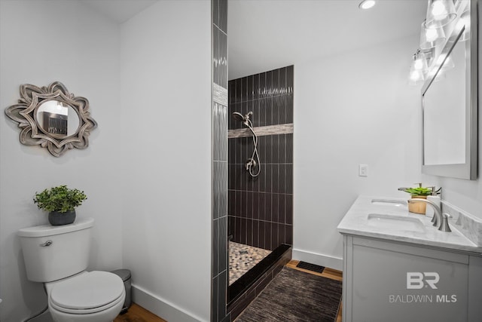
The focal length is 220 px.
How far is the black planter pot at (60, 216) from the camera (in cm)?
152.9
